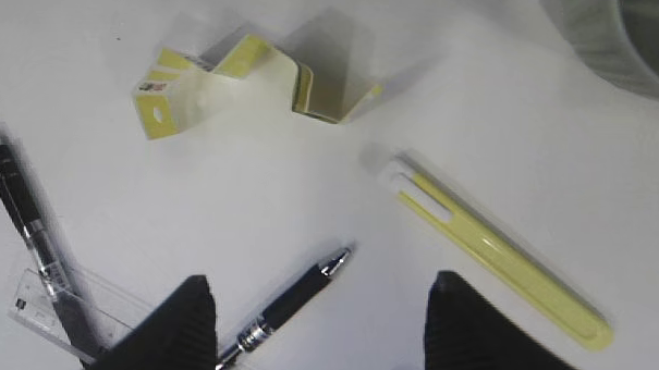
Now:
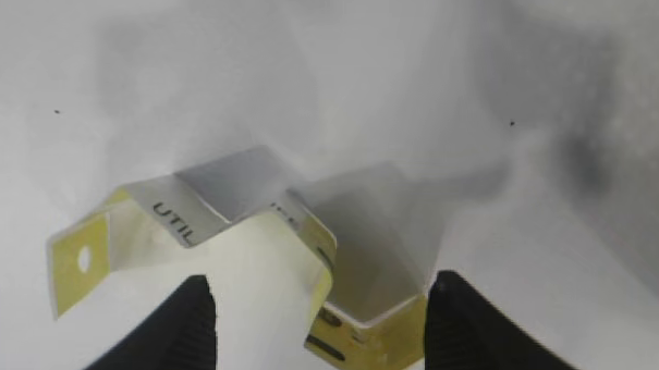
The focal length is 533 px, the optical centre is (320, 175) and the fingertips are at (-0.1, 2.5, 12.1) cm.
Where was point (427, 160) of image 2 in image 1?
out of view
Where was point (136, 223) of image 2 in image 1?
[185, 96]
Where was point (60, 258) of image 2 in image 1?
[142, 107]
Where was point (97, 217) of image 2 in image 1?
[159, 90]
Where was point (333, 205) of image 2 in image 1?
[304, 46]
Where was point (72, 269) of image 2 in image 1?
[150, 114]
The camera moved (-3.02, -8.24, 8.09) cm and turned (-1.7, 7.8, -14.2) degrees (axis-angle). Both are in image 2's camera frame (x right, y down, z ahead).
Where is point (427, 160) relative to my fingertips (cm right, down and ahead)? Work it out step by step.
Same point in image 1: out of view, so can't triangulate
Estimated depth ≈ 16.5 cm
Right of the camera = (x - centre x) × depth / focal length = (427 - 320) × 16.5 / 533 = 3.3 cm
Down from the camera = (y - centre y) × depth / focal length = (160 - 175) × 16.5 / 533 = -0.5 cm
From the fingertips = (right, down, depth) - fingertips = (3.3, -0.5, 16.5) - (-0.1, 2.5, 12.1) = (3.4, -3.0, 4.4) cm
Between the fingers? no
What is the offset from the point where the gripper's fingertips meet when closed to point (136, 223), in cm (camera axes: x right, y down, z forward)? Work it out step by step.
Same point in image 1: (185, 96)
Lens distortion: small
Corrected for the turn = (185, 96) rotated by (1.7, -7.8, 14.2) degrees = (131, 35)
Disparity in y = 35 - 223 = -188 px
Pixels from centre = 35 - 175 = -140 px
Depth = (focal length × move down - pixels from centre × move ahead) / disparity = (533 × (-8.24) - (-140) × 8.09) / (-188) = (-4391.92 - (-1132.6)) / (-188) = -3259.32 / (-188) = 17.3 cm
Right of the camera = (x - centre x) × depth / focal length = (136 - 320) × 17.3 / 533 = -6.0 cm
Down from the camera = (y - centre y) × depth / focal length = (223 - 175) × 17.3 / 533 = 1.6 cm
From the fingertips = (right, down, depth) - fingertips = (-6.0, 1.6, 17.3) - (-0.1, 2.5, 12.1) = (-5.9, -0.9, 5.2) cm
Between the fingers? no
